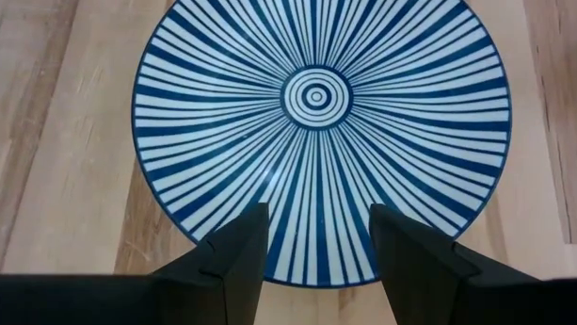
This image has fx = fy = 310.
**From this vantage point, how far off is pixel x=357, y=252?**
15.6 centimetres.

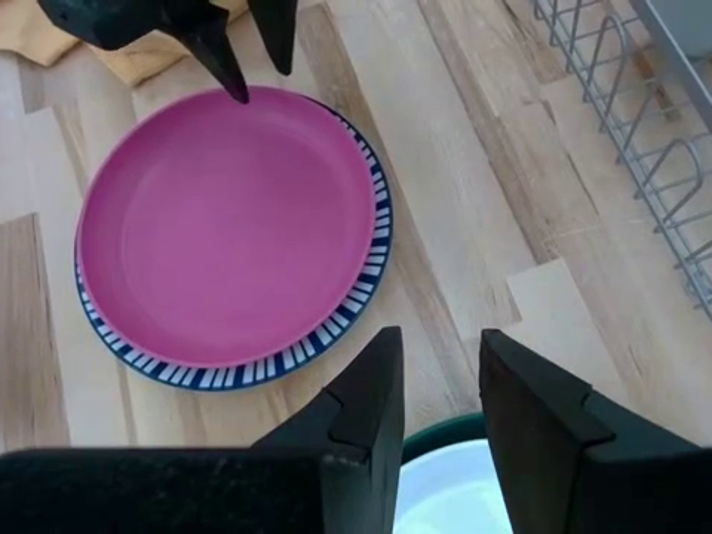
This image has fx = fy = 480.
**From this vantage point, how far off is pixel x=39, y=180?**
40.0 centimetres.

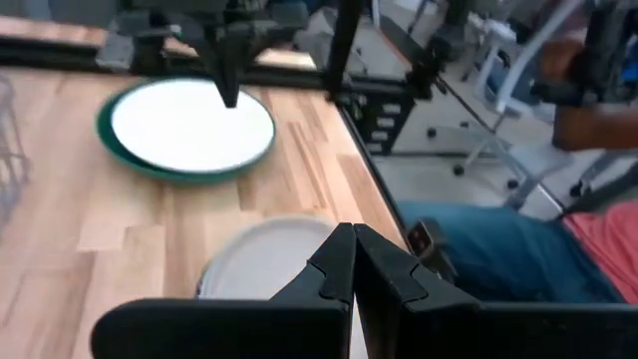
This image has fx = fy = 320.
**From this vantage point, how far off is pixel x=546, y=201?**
210.2 centimetres.

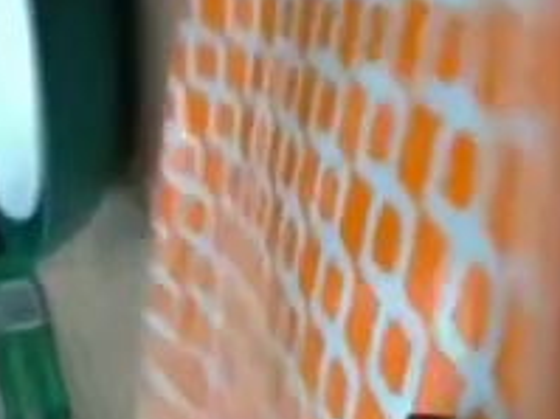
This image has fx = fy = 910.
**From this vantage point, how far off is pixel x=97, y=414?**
53.6 centimetres.

